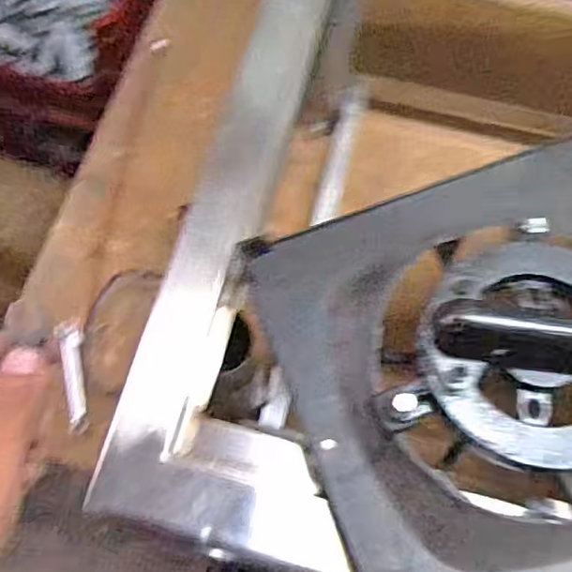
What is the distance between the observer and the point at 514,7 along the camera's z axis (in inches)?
29.05

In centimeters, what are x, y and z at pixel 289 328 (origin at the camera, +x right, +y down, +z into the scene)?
(0.2, 2.9, 41.2)

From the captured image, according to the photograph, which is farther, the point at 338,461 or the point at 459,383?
the point at 338,461

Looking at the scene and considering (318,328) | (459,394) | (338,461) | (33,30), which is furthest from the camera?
(33,30)

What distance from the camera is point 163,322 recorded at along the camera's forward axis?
0.415 m

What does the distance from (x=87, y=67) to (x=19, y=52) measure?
0.127 m

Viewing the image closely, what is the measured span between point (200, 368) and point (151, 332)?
0.042m

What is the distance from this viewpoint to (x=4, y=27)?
1.138 metres

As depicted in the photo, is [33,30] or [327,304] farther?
[33,30]

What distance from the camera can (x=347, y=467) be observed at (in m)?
0.366

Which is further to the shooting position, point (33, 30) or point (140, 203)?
point (33, 30)

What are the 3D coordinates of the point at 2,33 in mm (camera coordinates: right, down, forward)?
(-535, -477, 1144)

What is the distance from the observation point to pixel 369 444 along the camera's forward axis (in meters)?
0.369

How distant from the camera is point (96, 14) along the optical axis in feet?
3.842

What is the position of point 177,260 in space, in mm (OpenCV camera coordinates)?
(-76, -18, 424)

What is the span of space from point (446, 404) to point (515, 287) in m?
0.090

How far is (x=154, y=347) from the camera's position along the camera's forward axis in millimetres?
410

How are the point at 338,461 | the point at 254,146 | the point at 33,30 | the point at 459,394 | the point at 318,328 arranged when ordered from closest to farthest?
1. the point at 459,394
2. the point at 338,461
3. the point at 318,328
4. the point at 254,146
5. the point at 33,30

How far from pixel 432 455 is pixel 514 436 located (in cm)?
6.7

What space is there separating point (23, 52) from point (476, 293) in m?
1.122

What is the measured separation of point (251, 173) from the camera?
0.479 meters

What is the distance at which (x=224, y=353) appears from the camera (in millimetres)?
435

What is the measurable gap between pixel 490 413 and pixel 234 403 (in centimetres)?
31.5
